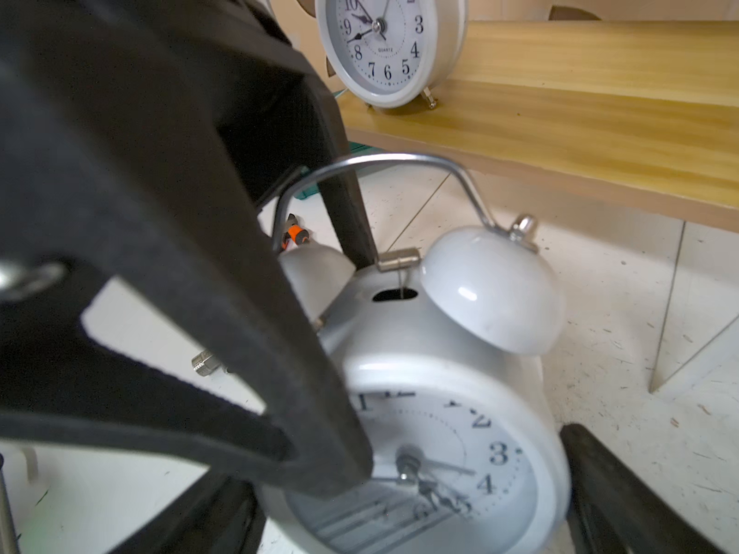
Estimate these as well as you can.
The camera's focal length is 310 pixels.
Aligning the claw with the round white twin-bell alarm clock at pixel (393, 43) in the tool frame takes 1.3 cm to the left and 11.9 cm up.
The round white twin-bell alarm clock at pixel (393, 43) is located 20.0 cm from the end effector's fingertips.
